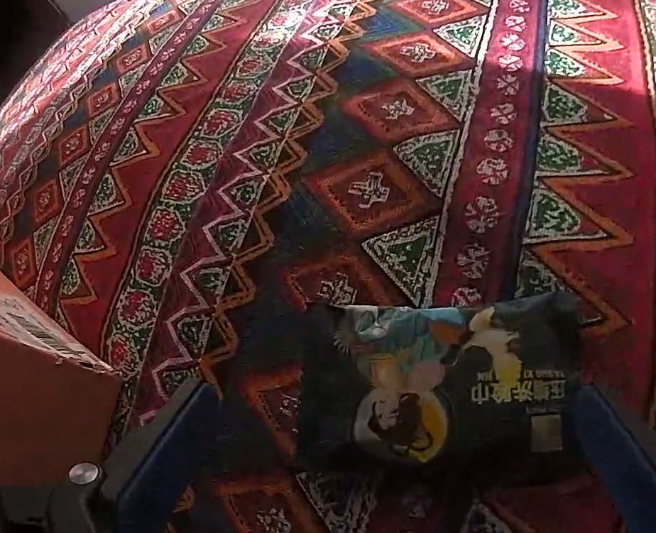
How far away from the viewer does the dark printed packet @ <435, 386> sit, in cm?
10.3 cm
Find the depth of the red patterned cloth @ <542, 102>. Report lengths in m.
0.132 m
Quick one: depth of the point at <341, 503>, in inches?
4.1 in
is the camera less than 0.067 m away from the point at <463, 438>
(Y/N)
N
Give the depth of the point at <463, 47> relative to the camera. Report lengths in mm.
154 mm
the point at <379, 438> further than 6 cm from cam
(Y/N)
Y
